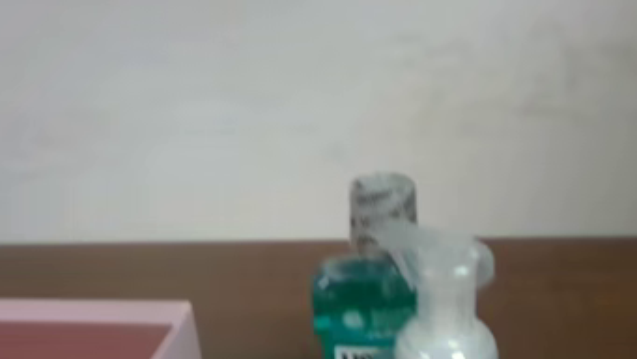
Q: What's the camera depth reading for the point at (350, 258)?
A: It's about 0.292 m away.
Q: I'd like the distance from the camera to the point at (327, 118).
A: Around 0.619 m.
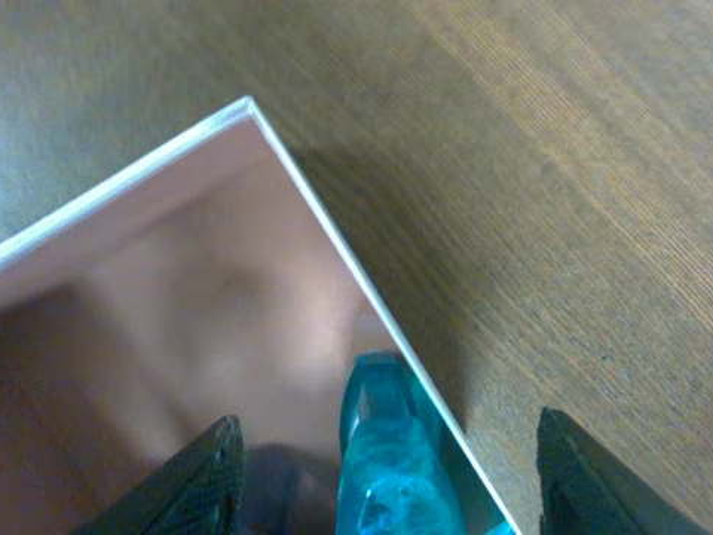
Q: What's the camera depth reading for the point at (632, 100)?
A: It's about 0.264 m away.
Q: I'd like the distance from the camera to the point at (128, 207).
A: Around 0.245 m.
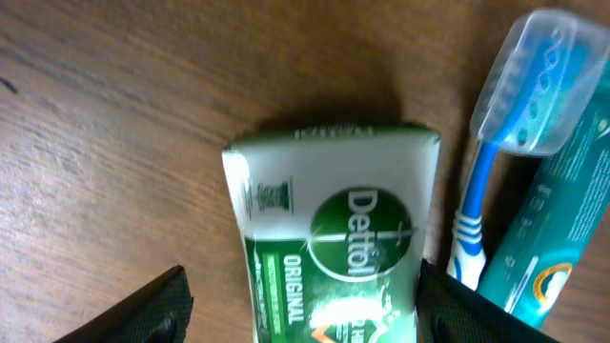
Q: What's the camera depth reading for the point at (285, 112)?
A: It's about 0.100 m away.
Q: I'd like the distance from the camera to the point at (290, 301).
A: Around 0.088 m.
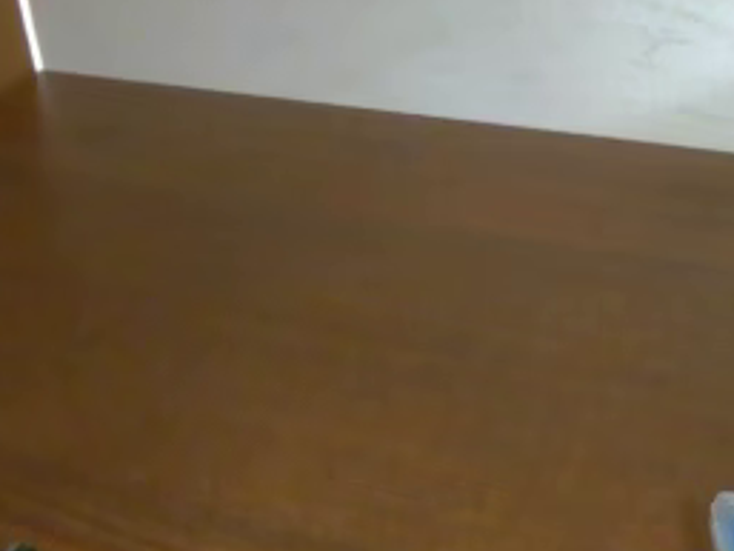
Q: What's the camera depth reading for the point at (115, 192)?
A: It's about 0.602 m away.
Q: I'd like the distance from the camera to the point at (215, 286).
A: Around 0.494 m.
